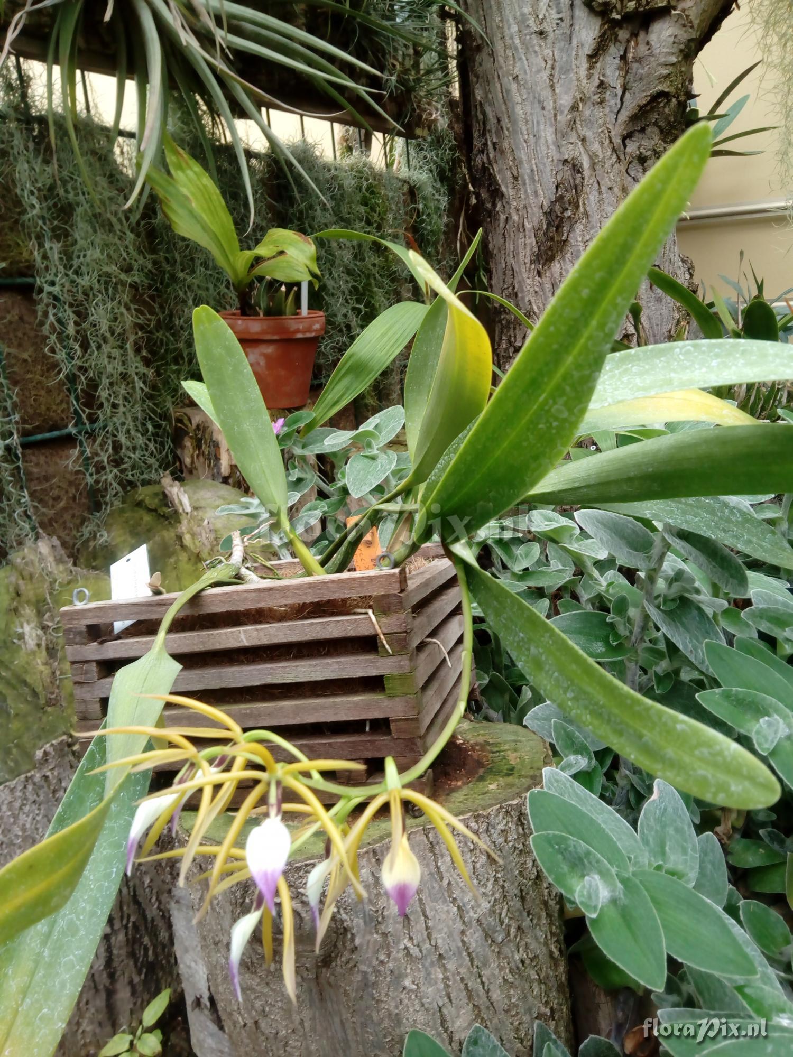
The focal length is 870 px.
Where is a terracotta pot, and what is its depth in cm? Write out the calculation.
Location: (279, 353)
Endpoints: (263, 316), (302, 405)
Size in the image = sqrt((302 - 263)**2 + (405 - 316)**2) = 97 px
True size ~ 12.1 cm
Distance from the camera = focal length * true size / size in the image = 870 * 12.1 / 97 = 108.5 cm
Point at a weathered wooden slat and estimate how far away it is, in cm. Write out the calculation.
Location: (244, 595)
Endpoints: (60, 617), (406, 579)
Size in the image = sqrt((406 - 60)**2 + (617 - 579)**2) = 348 px
True size ~ 19.1 cm
Distance from the camera = focal length * true size / size in the image = 870 * 19.1 / 348 = 47.8 cm
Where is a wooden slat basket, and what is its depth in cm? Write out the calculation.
Location: (298, 655)
Endpoints: (66, 652), (460, 661)
Size in the image = sqrt((460 - 66)**2 + (661 - 652)**2) = 394 px
True size ~ 22.1 cm
Distance from the camera = focal length * true size / size in the image = 870 * 22.1 / 394 = 48.8 cm
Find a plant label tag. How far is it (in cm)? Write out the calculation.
Location: (130, 579)
Endpoints: (116, 634), (144, 543)
Size in the image = sqrt((144 - 116)**2 + (634 - 543)**2) = 95 px
True size ~ 5.9 cm
Distance from the camera = focal length * true size / size in the image = 870 * 5.9 / 95 = 54.0 cm
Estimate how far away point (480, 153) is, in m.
1.15
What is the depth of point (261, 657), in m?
0.50
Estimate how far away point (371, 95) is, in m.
1.57
